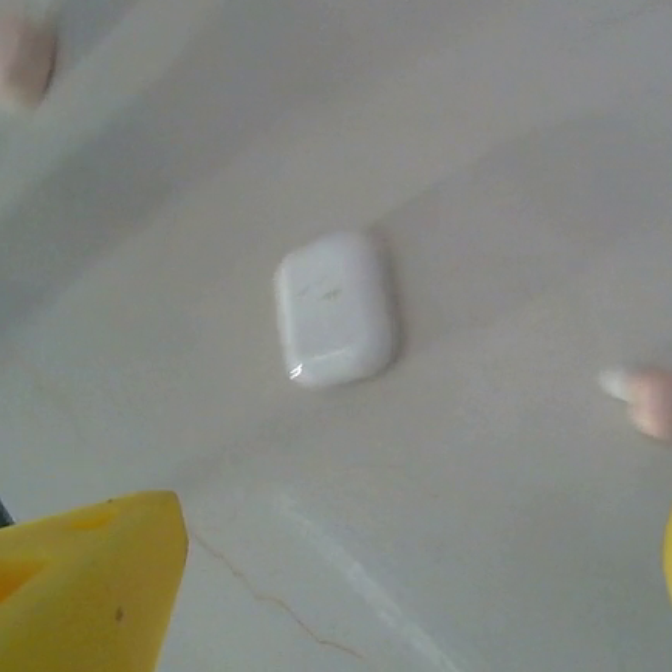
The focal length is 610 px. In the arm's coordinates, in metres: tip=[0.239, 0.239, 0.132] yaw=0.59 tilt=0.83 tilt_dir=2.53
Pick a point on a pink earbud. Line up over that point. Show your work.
Pink earbud: at (651, 398)
Spot straight below the gripper: (553, 503)
Offset right in the image: about 0.034 m
Offset up in the image: about 0.033 m
Image right, in the arm's axes = (cos(yaw), sin(yaw)) = (cos(0.59), sin(0.59)) = (0.831, 0.556)
Image up, in the arm's axes = (-sin(yaw), cos(yaw)) = (-0.556, 0.831)
Move = offset right * image right + offset up * image up = 0.034 * (0.831, 0.556) + 0.033 * (-0.556, 0.831) = (0.010, 0.046) m
Goal = tip + move = (0.239, 0.239) + (0.010, 0.046) = (0.249, 0.285) m
Length of the move = sqrt(0.010^2 + 0.046^2) = 0.047 m
Lined up already (within 0.02 m)? 0.047 >= 0.02, so no
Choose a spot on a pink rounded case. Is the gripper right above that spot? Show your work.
Pink rounded case: at (13, 58)
Spot straight below the gripper: (553, 503)
Offset right in the image: about -0.295 m
Offset up in the image: about 0.243 m
Image right, in the arm's axes = (cos(yaw), sin(yaw)) = (cos(0.59), sin(0.59)) = (0.831, 0.556)
Image up, in the arm's axes = (-sin(yaw), cos(yaw)) = (-0.556, 0.831)
Move = offset right * image right + offset up * image up = -0.295 * (0.831, 0.556) + 0.243 * (-0.556, 0.831) = (-0.380, 0.038) m
Goal = tip + move = (0.239, 0.239) + (-0.380, 0.038) = (-0.141, 0.277) m
Length of the move = sqrt((-0.380)^2 + 0.038^2) = 0.382 m
Lined up (within 0.02 m)? 0.382 >= 0.02, so no
